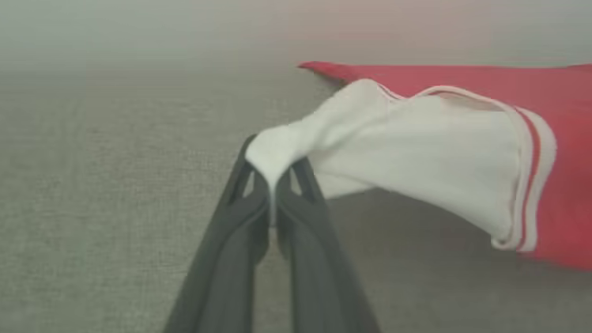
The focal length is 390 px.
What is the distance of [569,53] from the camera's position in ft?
1.792

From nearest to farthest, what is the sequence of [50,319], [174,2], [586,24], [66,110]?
[50,319]
[66,110]
[174,2]
[586,24]

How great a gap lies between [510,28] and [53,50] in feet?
1.966

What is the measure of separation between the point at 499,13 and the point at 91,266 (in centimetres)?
53.4

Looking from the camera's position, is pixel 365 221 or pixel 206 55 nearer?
pixel 365 221

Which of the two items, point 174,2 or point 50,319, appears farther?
point 174,2

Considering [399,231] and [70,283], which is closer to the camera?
[70,283]

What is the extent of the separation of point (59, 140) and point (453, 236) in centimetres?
27.7

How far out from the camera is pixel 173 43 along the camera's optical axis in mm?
467

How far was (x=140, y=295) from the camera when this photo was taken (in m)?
0.197

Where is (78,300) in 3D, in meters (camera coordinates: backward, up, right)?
(-0.192, -0.066, -0.106)

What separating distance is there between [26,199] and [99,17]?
28.9cm

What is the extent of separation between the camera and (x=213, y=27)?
0.457 m

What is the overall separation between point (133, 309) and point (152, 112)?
17.0 cm

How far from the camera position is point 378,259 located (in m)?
0.224

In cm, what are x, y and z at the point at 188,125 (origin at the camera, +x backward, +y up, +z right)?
(-30.1, 3.3, -8.5)

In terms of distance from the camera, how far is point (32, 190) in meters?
0.239

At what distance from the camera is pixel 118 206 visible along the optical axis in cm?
23.6

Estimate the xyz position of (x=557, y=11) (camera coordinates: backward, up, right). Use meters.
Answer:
(-0.495, 0.207, 0.352)

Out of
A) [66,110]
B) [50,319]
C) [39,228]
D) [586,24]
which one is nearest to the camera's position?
[50,319]

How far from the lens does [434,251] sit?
23.0 cm

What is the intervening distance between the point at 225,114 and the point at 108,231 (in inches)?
5.25

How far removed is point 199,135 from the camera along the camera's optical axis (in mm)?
293
